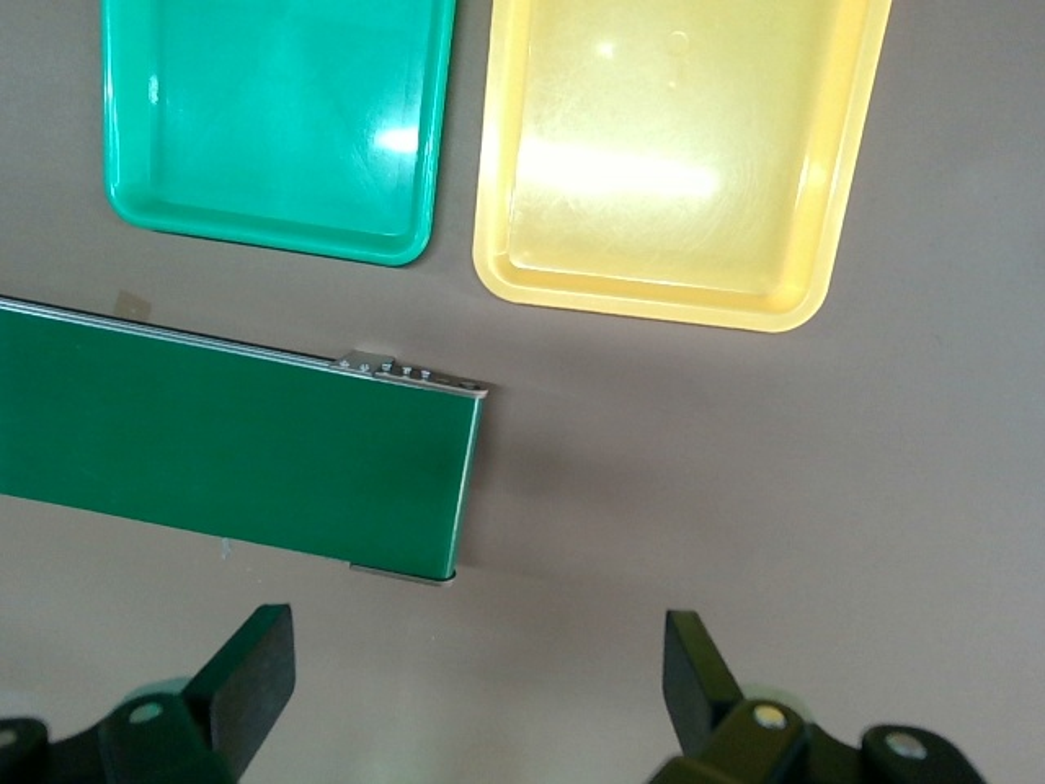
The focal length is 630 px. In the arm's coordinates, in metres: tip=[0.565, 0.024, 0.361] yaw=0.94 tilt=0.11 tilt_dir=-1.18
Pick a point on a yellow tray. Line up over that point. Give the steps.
Yellow tray: at (673, 139)
Where the gripper would land: (534, 373)
Error right in the picture ≈ 0.105 m
Error up in the picture ≈ 0.180 m
Picture right, in the arm's axes = (cos(yaw), sin(yaw)) = (cos(0.94), sin(0.94)) = (0.590, 0.808)
Picture up, in the arm's axes = (-sin(yaw), cos(yaw)) = (-0.808, 0.590)
Move = error right × picture right + error up × picture up = 0.105 × (0.590, 0.808) + 0.180 × (-0.808, 0.590) = (-0.083, 0.191) m
New position = tip + move = (0.565, 0.024) + (-0.083, 0.191) = (0.482, 0.215) m
Length of the move = √((-0.083)² + 0.191²) = 0.208 m
Already lined up (within 0.02 m)? 0.208 ≥ 0.02, so no
